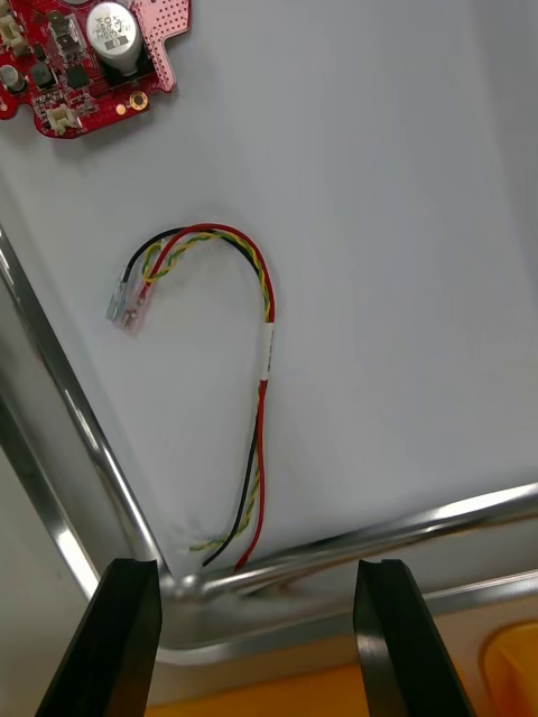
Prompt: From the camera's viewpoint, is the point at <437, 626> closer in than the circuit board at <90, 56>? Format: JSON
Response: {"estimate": false}

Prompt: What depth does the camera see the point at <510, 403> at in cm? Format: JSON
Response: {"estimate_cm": 18.0}

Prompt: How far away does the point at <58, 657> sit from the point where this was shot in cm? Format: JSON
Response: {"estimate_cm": 24.5}

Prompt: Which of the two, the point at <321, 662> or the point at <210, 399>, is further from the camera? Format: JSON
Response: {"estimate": "point at <321, 662>"}

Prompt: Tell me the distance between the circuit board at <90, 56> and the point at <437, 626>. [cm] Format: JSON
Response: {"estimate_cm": 28.6}

